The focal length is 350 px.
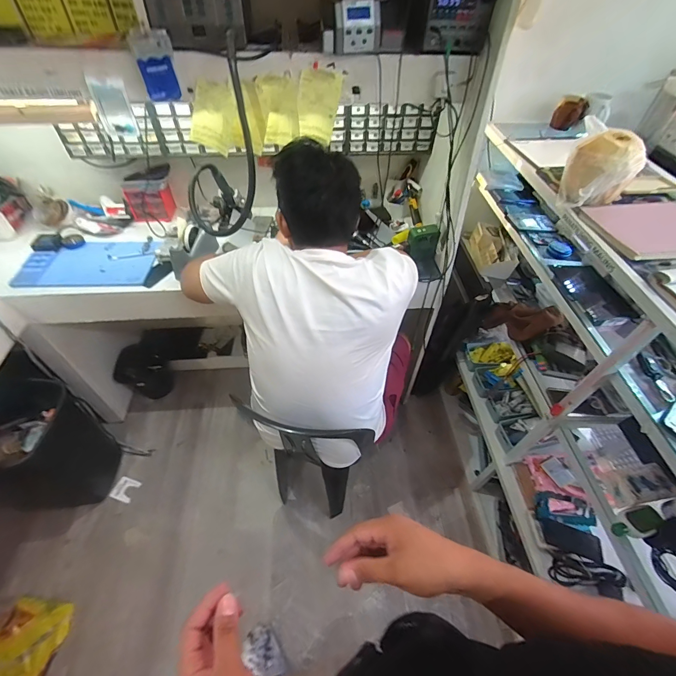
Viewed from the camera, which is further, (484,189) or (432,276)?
(484,189)

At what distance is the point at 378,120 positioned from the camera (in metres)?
1.100

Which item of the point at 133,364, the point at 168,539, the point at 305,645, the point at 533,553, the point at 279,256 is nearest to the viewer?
the point at 279,256

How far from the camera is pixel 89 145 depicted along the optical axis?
1.064 metres

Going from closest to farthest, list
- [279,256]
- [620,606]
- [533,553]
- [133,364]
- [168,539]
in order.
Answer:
[620,606], [279,256], [533,553], [168,539], [133,364]

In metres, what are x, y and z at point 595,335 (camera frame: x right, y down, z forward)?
(0.658, -0.008, 0.889)

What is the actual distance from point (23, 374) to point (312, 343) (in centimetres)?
111.0

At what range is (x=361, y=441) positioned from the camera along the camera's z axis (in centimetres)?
156.7

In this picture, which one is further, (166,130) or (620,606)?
(166,130)

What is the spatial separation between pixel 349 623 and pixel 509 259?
4.759ft

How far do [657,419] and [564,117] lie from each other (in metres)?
1.003

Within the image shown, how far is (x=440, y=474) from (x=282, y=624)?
823 mm

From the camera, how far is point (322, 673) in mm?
1089

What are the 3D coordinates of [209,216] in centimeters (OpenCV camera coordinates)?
(-48.7, -46.0, 132.0)

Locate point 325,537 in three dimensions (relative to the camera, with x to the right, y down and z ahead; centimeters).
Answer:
(-4.8, 78.6, 137.3)

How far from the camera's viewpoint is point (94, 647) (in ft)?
3.646

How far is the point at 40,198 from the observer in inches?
47.18

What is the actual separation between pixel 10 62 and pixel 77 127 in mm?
255

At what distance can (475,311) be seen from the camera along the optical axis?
1369 mm

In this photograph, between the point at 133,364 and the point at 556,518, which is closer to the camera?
the point at 556,518

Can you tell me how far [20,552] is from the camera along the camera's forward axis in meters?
1.247

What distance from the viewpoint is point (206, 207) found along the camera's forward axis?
52.03 inches

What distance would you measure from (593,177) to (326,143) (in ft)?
2.169
